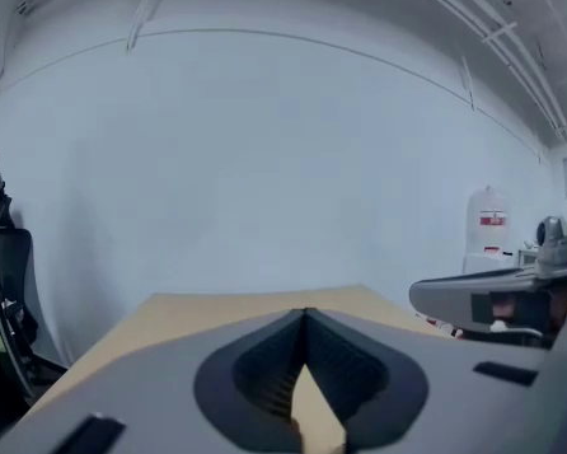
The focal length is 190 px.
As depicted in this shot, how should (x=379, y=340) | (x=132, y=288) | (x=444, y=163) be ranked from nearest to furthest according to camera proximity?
(x=379, y=340) < (x=132, y=288) < (x=444, y=163)

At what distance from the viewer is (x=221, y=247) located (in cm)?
76.3

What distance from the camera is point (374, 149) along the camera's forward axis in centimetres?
84.3

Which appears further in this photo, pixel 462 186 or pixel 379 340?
pixel 462 186

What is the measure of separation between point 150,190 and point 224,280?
483 mm

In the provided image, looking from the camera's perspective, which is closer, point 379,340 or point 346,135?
point 379,340

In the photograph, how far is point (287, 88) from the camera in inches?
30.12

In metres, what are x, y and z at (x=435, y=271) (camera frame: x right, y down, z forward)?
(0.923, 0.284, 0.963)

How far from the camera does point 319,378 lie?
0.299 ft

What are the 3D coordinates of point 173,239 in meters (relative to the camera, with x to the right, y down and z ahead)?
(-0.448, 0.054, 0.735)

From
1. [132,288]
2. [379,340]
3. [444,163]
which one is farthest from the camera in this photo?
[444,163]

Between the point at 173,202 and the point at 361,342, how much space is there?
82.8cm

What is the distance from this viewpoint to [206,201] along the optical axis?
2.449 ft

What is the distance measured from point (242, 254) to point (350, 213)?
507 millimetres

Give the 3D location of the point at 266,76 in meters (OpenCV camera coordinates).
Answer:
(-0.091, -0.691, 0.748)

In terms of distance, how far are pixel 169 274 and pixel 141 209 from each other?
11.50 inches

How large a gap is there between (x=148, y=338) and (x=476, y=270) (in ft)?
5.82

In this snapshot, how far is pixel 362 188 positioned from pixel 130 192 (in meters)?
1.03

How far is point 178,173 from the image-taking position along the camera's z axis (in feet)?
2.38

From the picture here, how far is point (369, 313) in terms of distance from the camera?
0.58 meters

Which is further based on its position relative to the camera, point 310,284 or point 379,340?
point 310,284

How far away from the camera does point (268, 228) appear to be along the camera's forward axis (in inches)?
30.89

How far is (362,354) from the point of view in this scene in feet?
0.20
